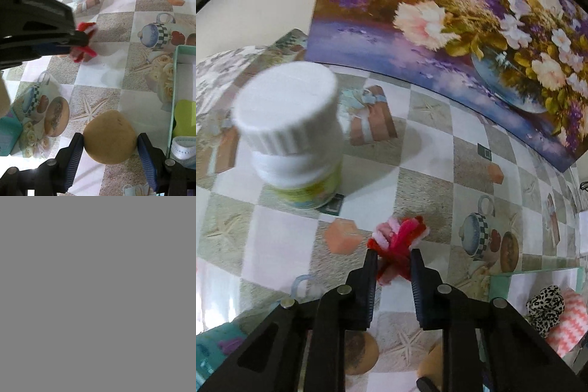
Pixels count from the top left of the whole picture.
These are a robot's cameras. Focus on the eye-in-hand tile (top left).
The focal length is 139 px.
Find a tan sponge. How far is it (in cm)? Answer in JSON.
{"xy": [110, 140], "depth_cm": 11.3}
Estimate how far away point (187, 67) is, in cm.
13.1
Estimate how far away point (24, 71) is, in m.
0.216
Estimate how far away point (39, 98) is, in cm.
18.3
